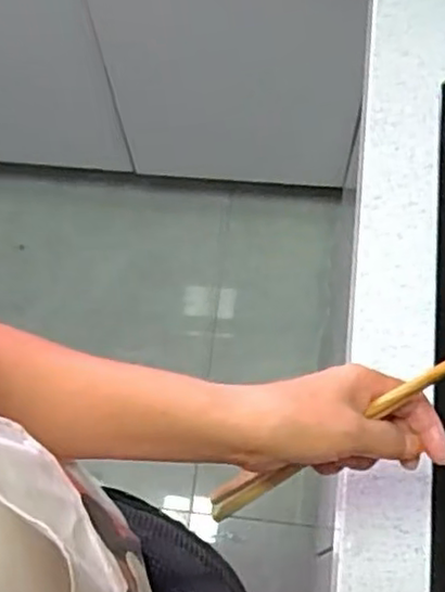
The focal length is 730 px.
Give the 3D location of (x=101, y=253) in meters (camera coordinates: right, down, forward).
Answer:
(-0.274, -0.094, 1.654)

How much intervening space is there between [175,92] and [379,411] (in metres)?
0.989

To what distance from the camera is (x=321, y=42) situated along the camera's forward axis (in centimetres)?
114.7

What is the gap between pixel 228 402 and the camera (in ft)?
1.333

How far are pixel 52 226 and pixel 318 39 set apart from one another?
2.494 feet

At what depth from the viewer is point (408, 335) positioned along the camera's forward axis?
0.655m

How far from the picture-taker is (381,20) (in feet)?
2.564

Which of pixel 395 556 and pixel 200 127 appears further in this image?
pixel 200 127

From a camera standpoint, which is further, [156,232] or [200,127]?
[156,232]

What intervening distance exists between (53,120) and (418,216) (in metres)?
0.891

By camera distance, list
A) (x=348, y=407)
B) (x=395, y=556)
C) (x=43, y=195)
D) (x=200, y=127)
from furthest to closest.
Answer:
(x=43, y=195) → (x=200, y=127) → (x=395, y=556) → (x=348, y=407)

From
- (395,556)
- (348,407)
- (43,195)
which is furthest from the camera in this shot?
(43,195)

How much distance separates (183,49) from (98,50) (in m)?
0.141

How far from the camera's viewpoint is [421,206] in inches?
27.04

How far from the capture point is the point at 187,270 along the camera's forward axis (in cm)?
165.1

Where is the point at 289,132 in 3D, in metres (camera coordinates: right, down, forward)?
(0.124, -0.299, 1.360)

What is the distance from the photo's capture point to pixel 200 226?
164.6 cm

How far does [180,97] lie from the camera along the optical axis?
4.278ft

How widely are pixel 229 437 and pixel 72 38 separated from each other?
37.92 inches

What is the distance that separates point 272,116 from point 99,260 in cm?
54.8

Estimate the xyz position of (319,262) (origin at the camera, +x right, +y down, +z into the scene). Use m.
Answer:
(0.214, -0.070, 1.605)

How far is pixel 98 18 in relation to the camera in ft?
3.739
